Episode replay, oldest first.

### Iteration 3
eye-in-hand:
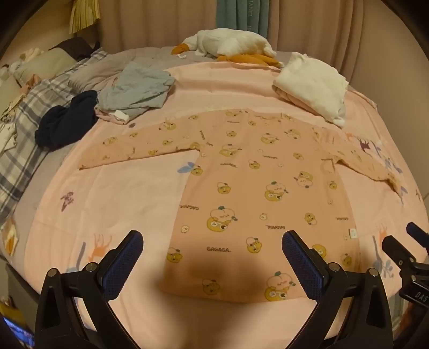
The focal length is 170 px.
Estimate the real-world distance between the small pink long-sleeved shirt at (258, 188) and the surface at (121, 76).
24.6in


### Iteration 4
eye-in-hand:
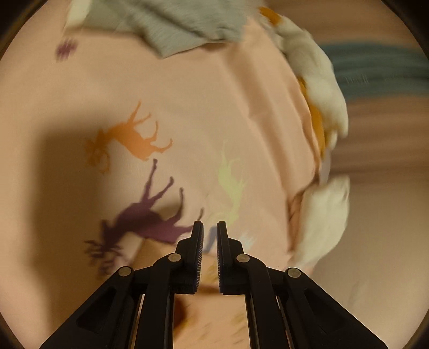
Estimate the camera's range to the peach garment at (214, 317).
6.9in

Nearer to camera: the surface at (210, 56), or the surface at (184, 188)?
the surface at (184, 188)

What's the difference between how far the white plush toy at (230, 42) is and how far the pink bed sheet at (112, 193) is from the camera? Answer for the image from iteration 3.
10.3in

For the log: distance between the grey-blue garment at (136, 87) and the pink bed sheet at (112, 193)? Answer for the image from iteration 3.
16.1in


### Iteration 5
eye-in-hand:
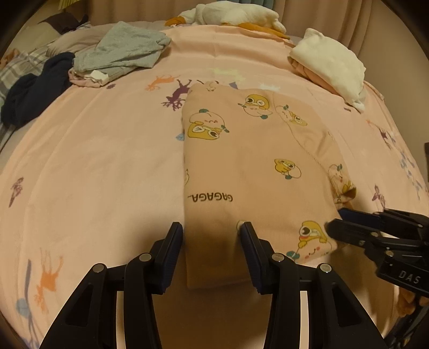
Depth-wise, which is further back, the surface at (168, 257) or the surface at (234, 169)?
the surface at (234, 169)

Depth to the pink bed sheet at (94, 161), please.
6.2in

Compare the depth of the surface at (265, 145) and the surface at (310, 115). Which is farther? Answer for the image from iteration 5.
the surface at (310, 115)

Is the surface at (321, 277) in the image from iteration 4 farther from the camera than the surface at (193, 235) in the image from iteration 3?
yes

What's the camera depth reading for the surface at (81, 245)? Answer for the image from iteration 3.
8.8in

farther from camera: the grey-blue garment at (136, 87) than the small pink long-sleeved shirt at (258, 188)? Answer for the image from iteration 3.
yes

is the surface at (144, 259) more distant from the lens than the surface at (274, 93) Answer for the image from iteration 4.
no

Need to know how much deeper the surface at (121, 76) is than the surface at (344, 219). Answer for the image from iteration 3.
8.5in

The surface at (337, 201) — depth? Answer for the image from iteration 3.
10.7in

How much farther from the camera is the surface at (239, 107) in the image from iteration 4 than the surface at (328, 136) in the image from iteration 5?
4.2in

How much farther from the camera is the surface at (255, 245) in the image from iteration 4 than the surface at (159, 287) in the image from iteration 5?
8.3in

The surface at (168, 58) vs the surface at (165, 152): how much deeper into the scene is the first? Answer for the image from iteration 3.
15.2in

